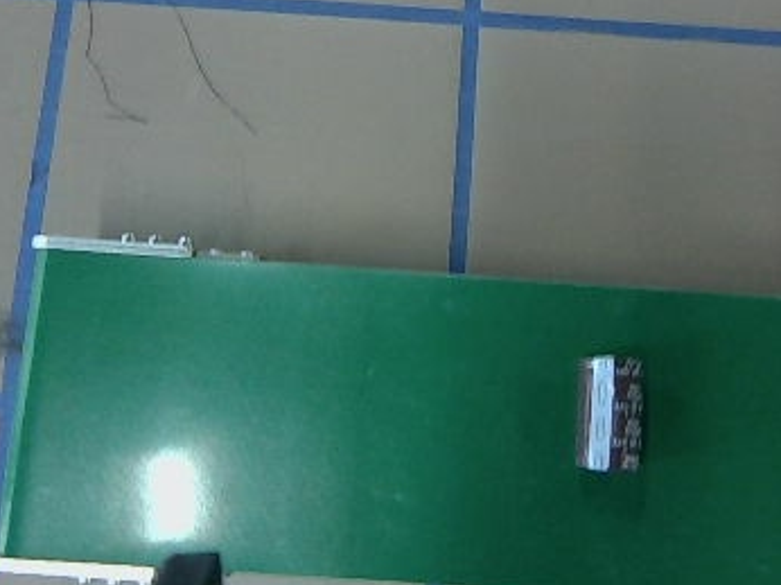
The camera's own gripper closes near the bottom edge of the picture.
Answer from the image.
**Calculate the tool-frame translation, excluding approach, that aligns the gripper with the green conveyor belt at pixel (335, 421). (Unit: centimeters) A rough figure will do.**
The gripper should go 7 centimeters left and 9 centimeters down.

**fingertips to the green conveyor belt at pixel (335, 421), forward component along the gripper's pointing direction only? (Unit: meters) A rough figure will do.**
It's 0.34 meters.

